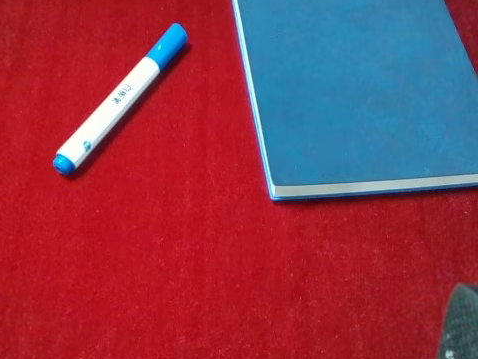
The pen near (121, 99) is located 30 cm from the end effector's fingertips.
